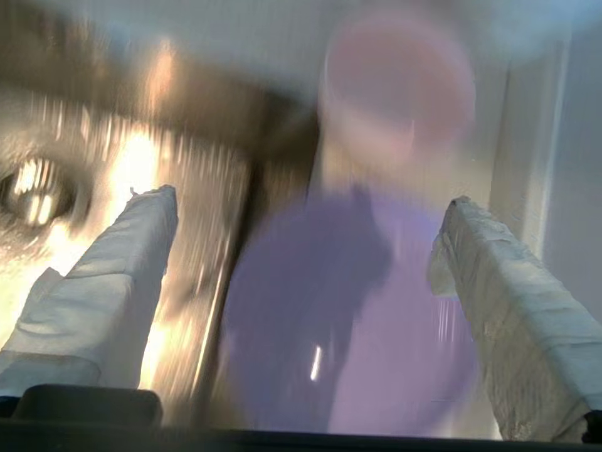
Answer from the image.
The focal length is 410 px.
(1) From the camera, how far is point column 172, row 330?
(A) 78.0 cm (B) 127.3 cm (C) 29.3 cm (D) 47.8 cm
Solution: D
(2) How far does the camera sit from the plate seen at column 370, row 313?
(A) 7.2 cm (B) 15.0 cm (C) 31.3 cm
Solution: C
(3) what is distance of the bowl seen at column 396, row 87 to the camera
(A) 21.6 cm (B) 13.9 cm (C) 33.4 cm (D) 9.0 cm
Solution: C
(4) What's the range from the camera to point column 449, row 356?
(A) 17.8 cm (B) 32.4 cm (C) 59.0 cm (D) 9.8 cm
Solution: B
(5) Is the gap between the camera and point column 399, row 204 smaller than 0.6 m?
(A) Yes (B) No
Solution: A
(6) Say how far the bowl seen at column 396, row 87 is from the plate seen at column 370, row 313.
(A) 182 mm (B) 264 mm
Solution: A
